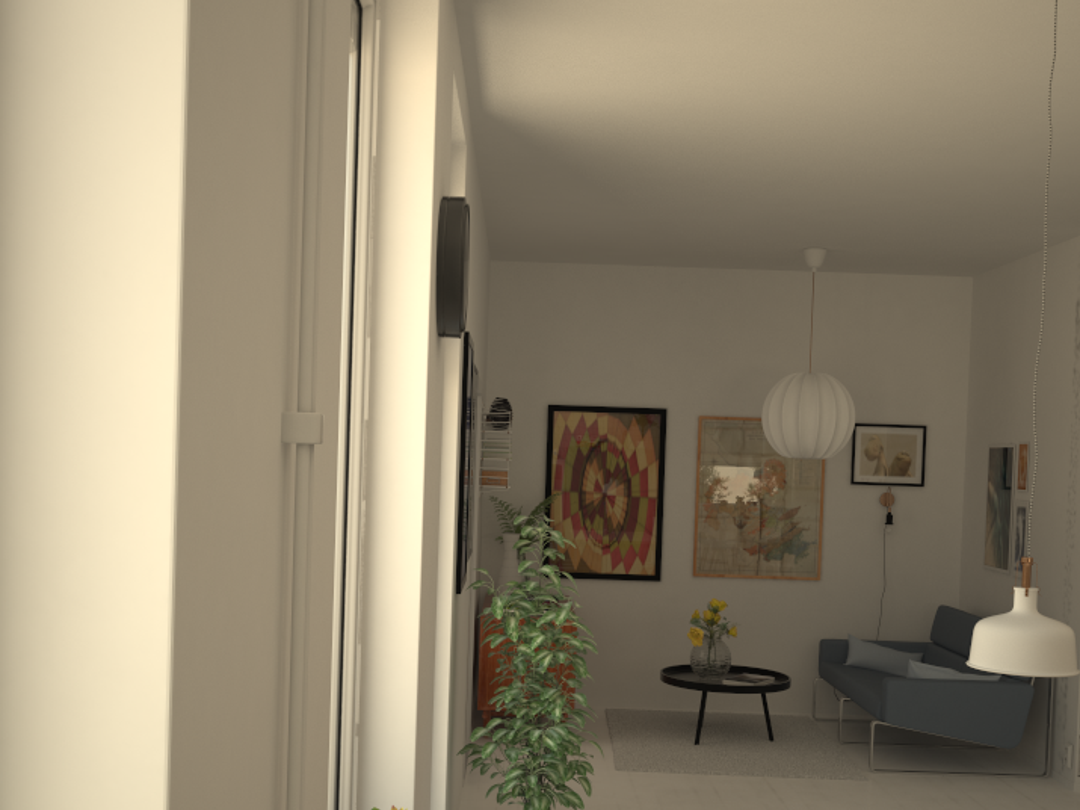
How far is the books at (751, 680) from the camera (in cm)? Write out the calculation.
Opposite edges: (721, 681), (775, 681)
Physical span ≈ 31.6 cm
Span in pixels = 775 - 721 = 54 px
Focal length ≈ 1340 px
Distance = focal length * physical span / span in pixels = 1340 * 31.6 / 54 = 784.1 cm
